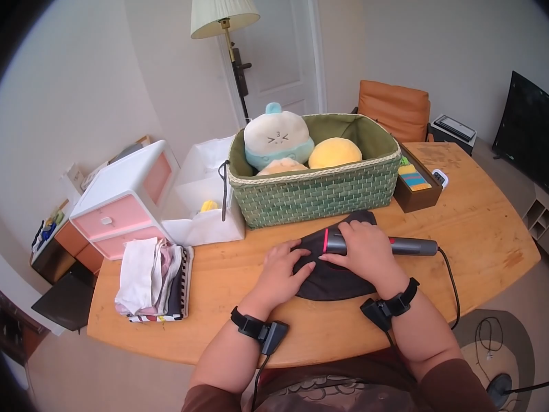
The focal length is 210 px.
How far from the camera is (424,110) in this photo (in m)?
1.160

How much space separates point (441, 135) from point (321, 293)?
1.584 m

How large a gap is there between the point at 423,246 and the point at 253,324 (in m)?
0.356

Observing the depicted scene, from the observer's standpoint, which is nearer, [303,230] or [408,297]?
[408,297]

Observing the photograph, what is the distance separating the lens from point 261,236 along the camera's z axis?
0.526 m

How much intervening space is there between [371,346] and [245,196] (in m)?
0.409

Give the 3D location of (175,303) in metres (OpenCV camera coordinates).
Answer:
(-0.223, 0.209, 0.393)

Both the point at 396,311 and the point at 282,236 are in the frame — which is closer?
the point at 396,311

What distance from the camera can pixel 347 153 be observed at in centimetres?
53.4

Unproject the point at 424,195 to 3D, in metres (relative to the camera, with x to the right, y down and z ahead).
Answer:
(0.386, -0.033, 0.447)

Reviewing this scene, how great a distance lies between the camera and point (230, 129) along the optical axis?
150.8cm

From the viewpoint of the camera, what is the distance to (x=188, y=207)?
64.0 centimetres

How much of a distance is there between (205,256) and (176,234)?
0.314ft

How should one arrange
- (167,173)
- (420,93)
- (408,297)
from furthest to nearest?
(420,93), (167,173), (408,297)

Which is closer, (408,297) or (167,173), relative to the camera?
(408,297)

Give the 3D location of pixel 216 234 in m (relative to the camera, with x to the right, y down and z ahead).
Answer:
(-0.144, 0.068, 0.501)

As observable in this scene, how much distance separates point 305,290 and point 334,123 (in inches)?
19.93

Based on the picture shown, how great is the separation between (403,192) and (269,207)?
354 mm

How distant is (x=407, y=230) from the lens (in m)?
0.445

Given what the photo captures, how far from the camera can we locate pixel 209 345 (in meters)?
0.309

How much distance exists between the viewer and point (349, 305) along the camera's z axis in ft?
1.201

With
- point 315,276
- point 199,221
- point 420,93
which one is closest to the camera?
point 315,276

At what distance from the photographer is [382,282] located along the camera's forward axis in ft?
0.980
